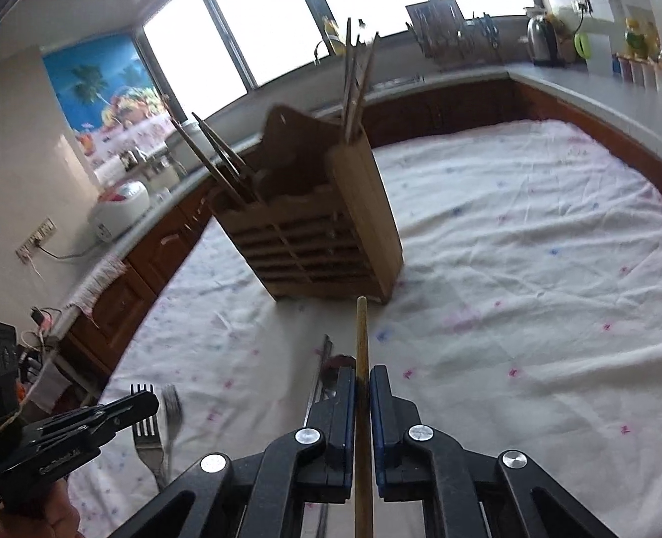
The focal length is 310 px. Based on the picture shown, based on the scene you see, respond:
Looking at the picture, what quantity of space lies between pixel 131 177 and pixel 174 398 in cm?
163.1

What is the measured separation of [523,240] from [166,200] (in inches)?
55.31

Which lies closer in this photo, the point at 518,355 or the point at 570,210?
the point at 518,355

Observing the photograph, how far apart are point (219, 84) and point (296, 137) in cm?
215.3

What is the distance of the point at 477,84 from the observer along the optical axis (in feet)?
3.059

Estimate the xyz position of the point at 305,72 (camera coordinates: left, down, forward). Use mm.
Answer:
(178, -1193, 1578)

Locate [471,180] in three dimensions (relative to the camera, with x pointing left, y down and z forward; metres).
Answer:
(-0.186, -0.123, 0.370)

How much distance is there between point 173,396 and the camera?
0.271 metres

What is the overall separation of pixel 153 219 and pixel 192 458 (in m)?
1.133

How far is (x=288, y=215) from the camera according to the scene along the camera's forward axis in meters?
0.242

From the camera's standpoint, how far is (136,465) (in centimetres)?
22.6

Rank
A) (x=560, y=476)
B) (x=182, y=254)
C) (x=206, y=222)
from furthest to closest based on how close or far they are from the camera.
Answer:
1. (x=206, y=222)
2. (x=182, y=254)
3. (x=560, y=476)

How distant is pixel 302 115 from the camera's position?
245 millimetres

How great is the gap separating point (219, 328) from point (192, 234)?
1.080m

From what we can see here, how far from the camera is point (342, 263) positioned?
257 millimetres

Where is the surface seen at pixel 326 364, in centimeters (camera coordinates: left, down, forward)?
(0.4, 7.0, 21.9)

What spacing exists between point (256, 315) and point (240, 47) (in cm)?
212.9

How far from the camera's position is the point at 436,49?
3.743ft

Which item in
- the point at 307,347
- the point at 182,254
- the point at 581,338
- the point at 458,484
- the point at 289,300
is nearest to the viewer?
the point at 458,484

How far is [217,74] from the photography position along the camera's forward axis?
1780 mm

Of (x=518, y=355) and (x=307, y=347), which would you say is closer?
(x=518, y=355)

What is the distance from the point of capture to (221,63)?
1.724 m

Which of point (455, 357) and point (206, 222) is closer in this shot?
point (455, 357)
